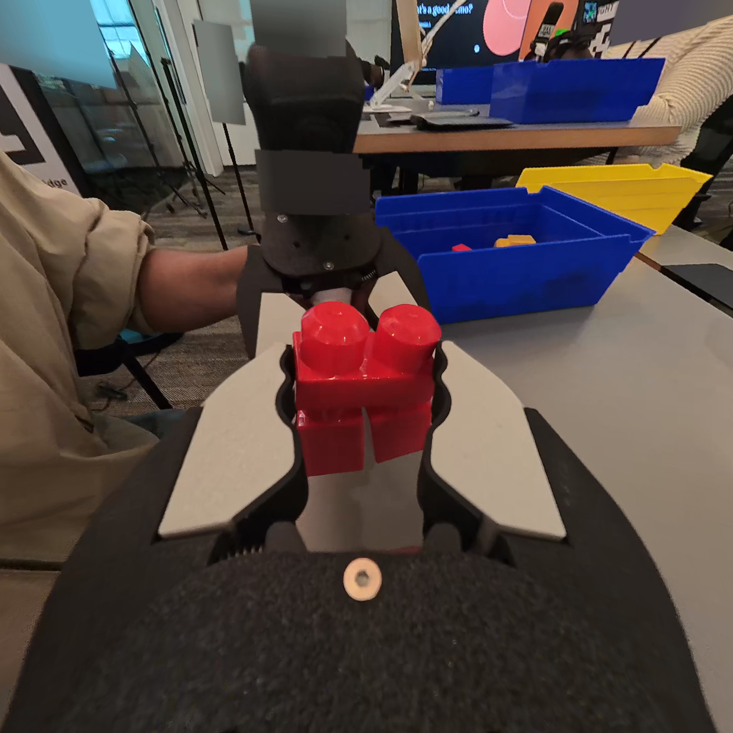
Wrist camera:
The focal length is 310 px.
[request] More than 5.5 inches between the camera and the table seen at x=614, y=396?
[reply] Yes.
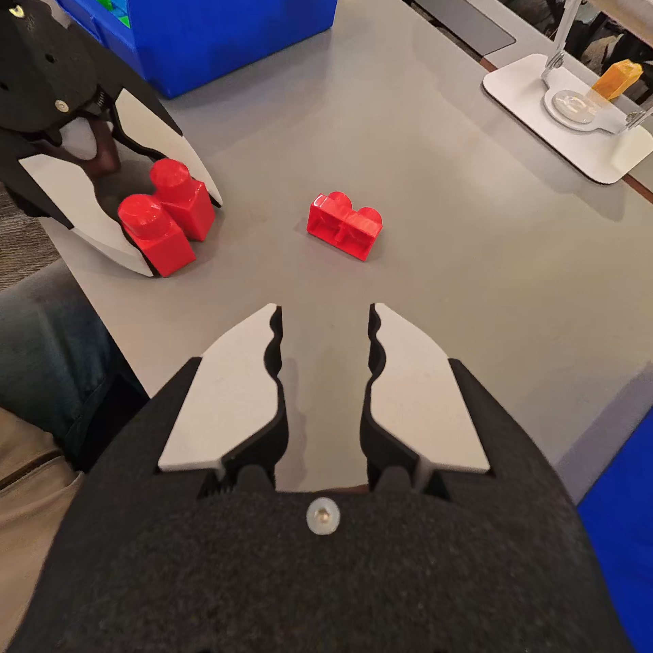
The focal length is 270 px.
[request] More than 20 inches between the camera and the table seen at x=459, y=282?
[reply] No.
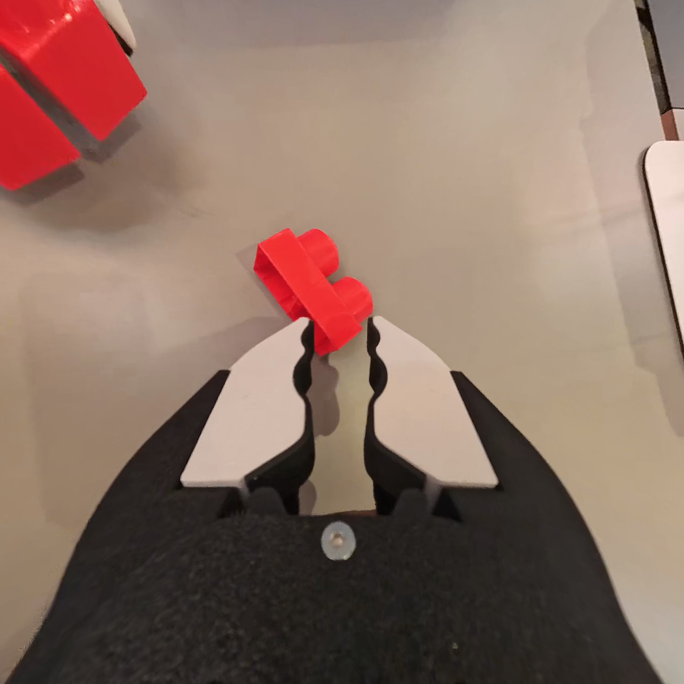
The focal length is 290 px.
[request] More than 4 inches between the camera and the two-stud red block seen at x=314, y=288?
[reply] Yes.
